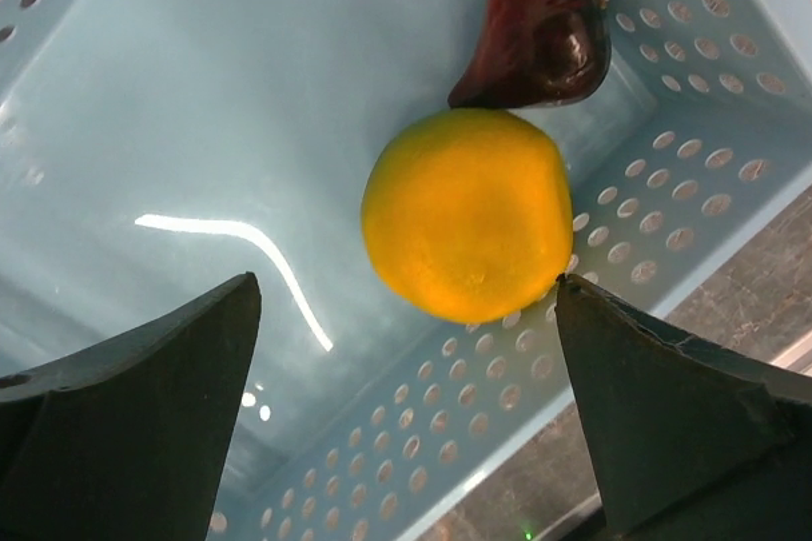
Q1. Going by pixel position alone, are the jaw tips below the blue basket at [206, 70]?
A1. Yes.

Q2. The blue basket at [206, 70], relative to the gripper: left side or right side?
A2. Easy: left.

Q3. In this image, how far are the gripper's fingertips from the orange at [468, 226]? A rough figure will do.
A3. Something like 0.03 m.

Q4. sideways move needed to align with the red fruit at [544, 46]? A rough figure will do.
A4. 0.04 m right, approximately.

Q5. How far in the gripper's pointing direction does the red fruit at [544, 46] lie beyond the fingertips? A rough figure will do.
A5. The red fruit at [544, 46] is 0.06 m ahead.

